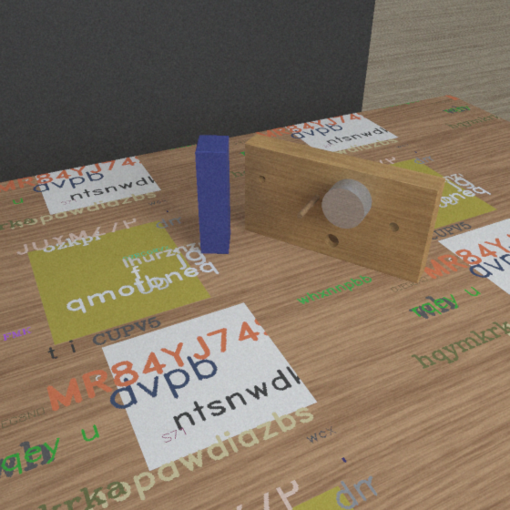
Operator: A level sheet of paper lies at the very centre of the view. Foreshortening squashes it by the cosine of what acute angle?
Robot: About 54°
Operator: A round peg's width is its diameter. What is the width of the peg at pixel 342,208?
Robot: About 3.7 cm
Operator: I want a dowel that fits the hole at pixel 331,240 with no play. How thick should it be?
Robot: About 1.4 cm
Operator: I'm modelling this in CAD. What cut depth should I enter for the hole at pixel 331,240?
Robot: About 0.8 cm
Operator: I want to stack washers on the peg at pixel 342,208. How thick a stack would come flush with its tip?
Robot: About 1.9 cm
